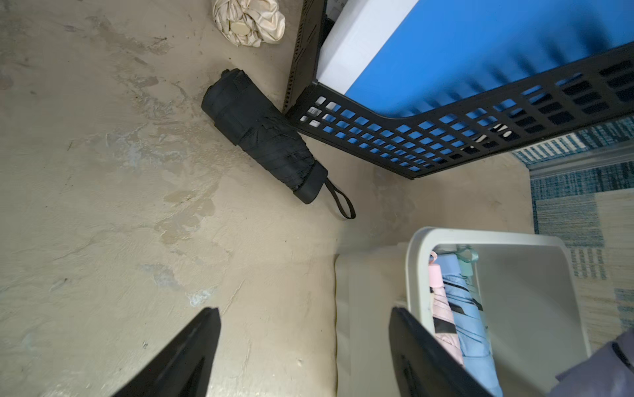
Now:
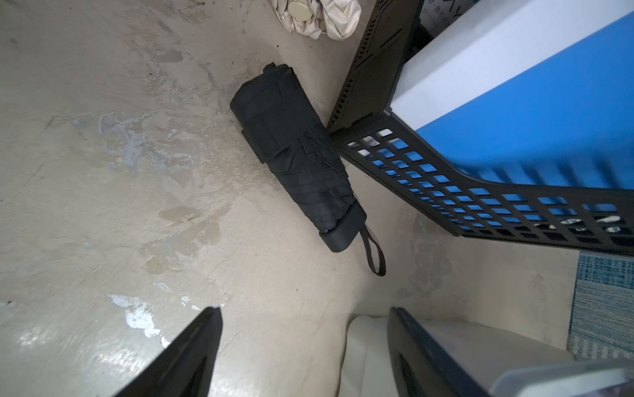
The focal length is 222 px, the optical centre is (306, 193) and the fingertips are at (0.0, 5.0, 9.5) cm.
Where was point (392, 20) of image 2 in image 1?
[311, 20]
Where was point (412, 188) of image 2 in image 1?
[361, 144]
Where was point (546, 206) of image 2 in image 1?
[448, 124]
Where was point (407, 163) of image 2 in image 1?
[346, 122]
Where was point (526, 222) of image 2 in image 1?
[446, 144]
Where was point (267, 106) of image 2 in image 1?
[229, 100]
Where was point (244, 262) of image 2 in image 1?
[237, 225]
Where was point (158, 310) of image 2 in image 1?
[178, 271]
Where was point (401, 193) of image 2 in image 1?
[355, 152]
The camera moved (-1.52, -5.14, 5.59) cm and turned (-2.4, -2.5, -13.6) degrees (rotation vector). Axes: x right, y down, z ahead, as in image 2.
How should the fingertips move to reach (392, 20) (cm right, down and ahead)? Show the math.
In image 1: (311, 20)
Lens distortion: small, but non-square pixels can throw off triangulation
Depth ~ 21.3 cm
Right of the camera ~ 8.3 cm
Down from the camera ~ -15.5 cm
From the fingertips = (right, down, depth) - fingertips = (8.3, -15.5, 21.3) - (0.0, 5.0, 9.5) = (8.3, -20.5, 11.8) cm
Would the fingertips close on that exact spot? no
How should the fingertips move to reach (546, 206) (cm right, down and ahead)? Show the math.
In image 1: (448, 124)
Lens distortion: small
Without the rotation = (448, 124) rotated by (2.4, 2.5, 13.6) degrees = (478, 150)
Disparity in x = 478 - 546 = -68 px
Pixels from centre = 478 - 306 = 172 px
Depth = (focal length * move right - pixels from centre * move ahead) / disparity = (222 * (-1.52) - 172 * 5.59) / (-68) = (-337.44 - 961.48) / (-68) = -1298.92 / (-68) = 19.1 cm
Right of the camera = (x - centre x) * depth / focal length = (546 - 306) * 19.1 / 222 = 20.6 cm
Down from the camera = (y - centre y) * depth / focal length = (206 - 193) * 19.1 / 222 = 1.1 cm
From the fingertips = (right, down, depth) - fingertips = (20.6, 1.1, 19.1) - (0.0, 5.0, 9.5) = (20.6, -3.9, 9.6) cm
Would the fingertips close on that exact spot? no
